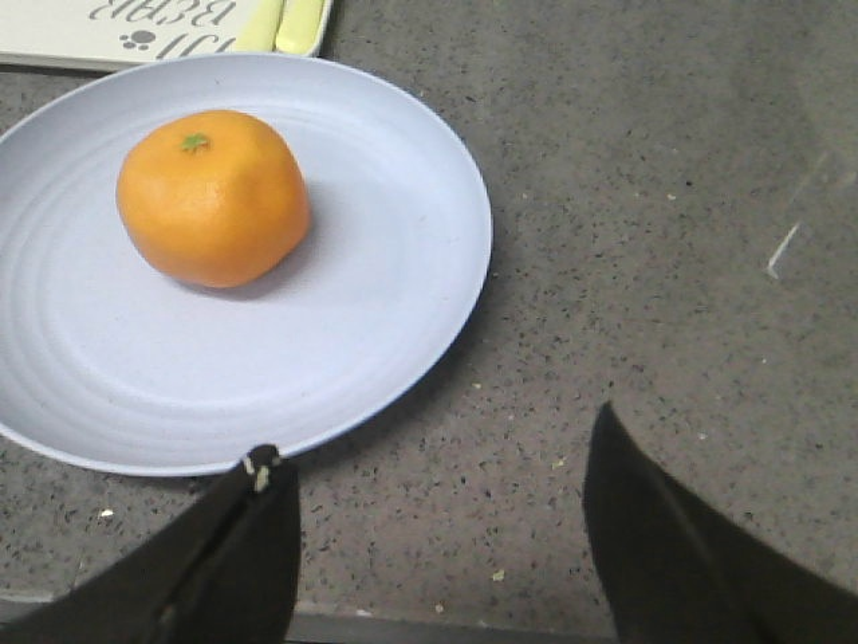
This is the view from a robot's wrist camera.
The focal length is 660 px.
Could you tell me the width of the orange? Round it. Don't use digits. seven centimetres
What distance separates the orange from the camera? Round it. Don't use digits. twenty-five centimetres
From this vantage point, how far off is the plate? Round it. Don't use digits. twenty-seven centimetres
